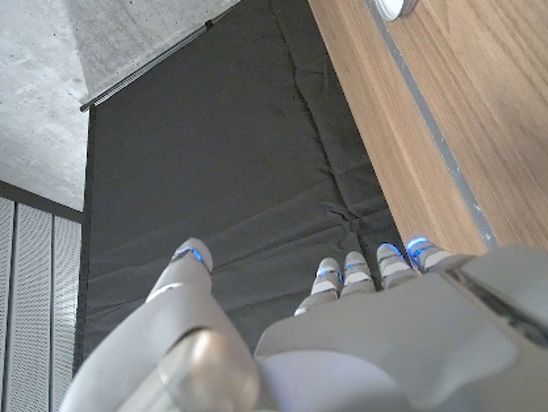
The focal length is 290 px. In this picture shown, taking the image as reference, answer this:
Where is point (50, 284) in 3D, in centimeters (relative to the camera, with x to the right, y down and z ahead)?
(-113.4, 37.0, 146.0)

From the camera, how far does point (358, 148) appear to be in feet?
2.182

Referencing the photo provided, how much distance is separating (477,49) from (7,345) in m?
1.734

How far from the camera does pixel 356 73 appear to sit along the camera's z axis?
47.5 centimetres

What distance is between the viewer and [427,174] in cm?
31.3

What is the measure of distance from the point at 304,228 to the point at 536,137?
0.514 m

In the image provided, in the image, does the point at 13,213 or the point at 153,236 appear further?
the point at 13,213

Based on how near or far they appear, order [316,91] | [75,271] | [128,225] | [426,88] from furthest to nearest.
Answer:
1. [75,271]
2. [128,225]
3. [316,91]
4. [426,88]

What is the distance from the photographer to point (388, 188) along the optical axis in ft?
1.585

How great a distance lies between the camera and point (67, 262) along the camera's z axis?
158.1 centimetres

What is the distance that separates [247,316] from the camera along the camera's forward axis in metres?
0.645

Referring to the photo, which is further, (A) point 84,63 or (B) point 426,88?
(A) point 84,63

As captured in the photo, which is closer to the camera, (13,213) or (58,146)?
(58,146)

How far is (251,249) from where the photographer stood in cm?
69.3

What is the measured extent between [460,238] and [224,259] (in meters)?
0.535

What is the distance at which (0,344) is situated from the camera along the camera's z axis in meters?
1.184

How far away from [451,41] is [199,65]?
89.4cm

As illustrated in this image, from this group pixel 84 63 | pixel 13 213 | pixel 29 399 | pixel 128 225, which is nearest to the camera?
pixel 128 225

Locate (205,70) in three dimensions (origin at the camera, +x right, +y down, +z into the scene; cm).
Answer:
(-21.7, -39.3, 94.4)

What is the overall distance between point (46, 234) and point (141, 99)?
3.330 ft

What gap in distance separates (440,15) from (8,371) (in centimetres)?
172.1

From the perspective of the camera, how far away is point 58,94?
3.631 feet

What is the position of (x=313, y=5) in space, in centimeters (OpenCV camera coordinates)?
(8.8, -40.9, 67.1)
